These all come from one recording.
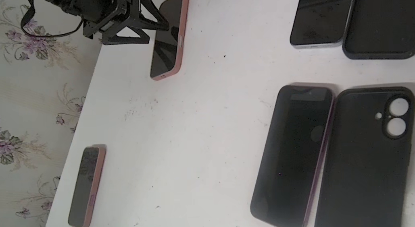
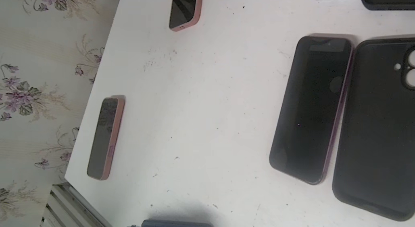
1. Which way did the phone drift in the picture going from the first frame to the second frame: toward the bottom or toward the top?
toward the top
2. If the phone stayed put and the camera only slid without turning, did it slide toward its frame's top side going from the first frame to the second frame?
no
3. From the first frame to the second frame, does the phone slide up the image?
yes
